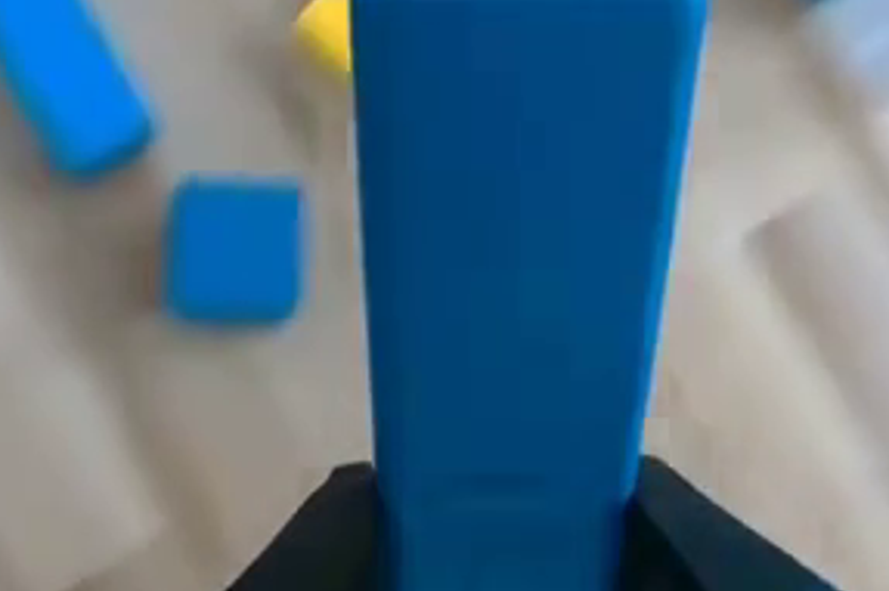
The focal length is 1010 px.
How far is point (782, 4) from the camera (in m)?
0.30
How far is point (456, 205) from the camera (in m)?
0.08
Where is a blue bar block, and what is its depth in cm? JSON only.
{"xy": [528, 26], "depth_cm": 7.0}
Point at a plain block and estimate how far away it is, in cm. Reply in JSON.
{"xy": [236, 211], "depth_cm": 23.8}
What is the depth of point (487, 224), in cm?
7.8
